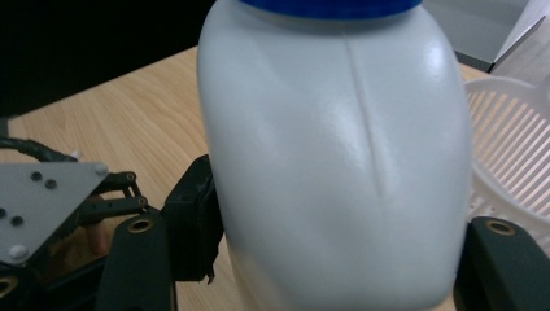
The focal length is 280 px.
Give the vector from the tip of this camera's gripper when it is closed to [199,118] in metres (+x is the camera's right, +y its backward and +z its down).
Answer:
(-0.105, -0.248, -0.053)

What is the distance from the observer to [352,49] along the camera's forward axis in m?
0.064

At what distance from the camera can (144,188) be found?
0.291 m

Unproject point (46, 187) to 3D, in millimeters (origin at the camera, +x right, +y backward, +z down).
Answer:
(-116, -142, 16)

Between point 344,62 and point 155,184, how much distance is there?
27.6 centimetres

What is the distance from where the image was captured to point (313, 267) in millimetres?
57

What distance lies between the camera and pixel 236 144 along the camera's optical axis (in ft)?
0.199

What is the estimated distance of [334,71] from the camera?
0.062 meters

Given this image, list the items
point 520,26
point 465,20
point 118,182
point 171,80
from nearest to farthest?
1. point 118,182
2. point 171,80
3. point 465,20
4. point 520,26

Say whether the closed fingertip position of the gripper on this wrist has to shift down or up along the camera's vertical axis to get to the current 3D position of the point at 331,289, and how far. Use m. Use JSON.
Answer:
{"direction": "down", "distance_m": 0.021}

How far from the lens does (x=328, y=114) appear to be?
58mm

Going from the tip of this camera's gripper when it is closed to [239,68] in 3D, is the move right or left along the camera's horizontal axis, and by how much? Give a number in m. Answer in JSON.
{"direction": "left", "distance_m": 0.017}

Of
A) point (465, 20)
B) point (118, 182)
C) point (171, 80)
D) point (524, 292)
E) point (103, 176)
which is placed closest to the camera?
point (524, 292)

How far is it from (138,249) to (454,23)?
160.8 cm

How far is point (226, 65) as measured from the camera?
0.214ft

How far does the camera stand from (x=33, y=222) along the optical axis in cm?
13.5

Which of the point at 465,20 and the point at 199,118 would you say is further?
the point at 465,20

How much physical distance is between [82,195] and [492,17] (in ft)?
5.421

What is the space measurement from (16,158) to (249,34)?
381 millimetres

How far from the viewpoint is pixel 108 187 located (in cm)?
21.3

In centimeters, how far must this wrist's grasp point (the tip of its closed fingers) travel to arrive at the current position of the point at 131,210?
16.4

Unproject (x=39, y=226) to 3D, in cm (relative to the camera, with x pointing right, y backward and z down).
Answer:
(-11.5, -13.7, 3.5)

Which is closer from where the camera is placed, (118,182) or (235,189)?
(235,189)

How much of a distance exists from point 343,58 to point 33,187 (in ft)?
0.521

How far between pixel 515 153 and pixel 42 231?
14.61 inches

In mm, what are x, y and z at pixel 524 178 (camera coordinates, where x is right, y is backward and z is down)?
(237, -265, 22)

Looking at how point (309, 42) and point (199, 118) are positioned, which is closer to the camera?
point (309, 42)
